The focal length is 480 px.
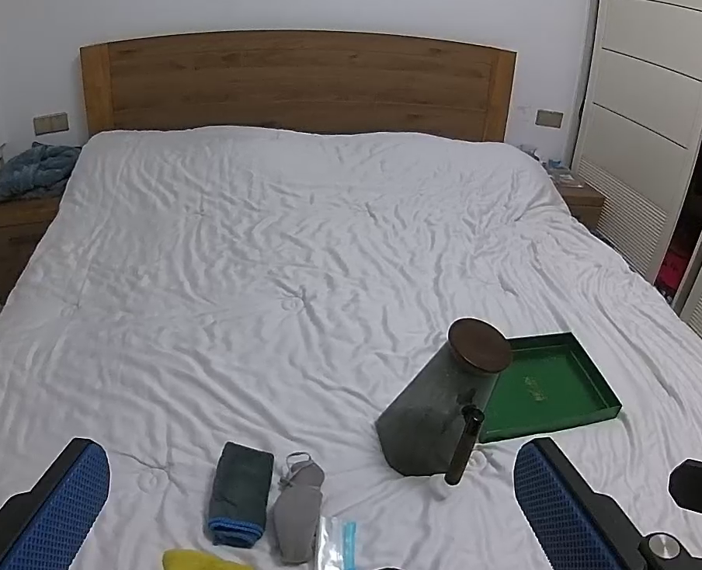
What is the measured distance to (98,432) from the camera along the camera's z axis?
2.182ft

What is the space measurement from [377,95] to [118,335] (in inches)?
61.51

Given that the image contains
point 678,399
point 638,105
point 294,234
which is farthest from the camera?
point 638,105

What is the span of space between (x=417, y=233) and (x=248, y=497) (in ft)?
3.072

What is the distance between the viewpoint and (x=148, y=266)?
1.089m

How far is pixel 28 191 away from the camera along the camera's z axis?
5.441 feet

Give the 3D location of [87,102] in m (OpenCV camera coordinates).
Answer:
(-1.099, -0.796, 1.710)

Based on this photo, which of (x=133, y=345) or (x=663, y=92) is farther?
(x=663, y=92)

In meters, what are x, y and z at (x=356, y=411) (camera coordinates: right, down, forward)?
(0.011, 0.208, 0.769)

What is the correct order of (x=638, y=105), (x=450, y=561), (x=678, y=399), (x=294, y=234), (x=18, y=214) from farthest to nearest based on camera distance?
(x=638, y=105), (x=18, y=214), (x=294, y=234), (x=678, y=399), (x=450, y=561)

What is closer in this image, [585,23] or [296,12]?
[296,12]

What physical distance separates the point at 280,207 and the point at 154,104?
901 mm

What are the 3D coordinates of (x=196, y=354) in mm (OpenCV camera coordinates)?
(-284, 127, 844)

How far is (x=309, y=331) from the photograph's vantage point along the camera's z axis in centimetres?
92.9

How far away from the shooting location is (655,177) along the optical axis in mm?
1804

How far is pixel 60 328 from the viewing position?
86.5 cm

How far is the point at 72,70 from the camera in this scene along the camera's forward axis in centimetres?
166.0

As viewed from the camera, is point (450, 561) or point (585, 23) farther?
point (585, 23)

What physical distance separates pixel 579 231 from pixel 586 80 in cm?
128.2

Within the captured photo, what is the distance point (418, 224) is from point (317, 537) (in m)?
0.992

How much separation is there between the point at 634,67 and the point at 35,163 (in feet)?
8.967

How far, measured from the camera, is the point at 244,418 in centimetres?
73.1

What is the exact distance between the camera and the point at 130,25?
5.347ft
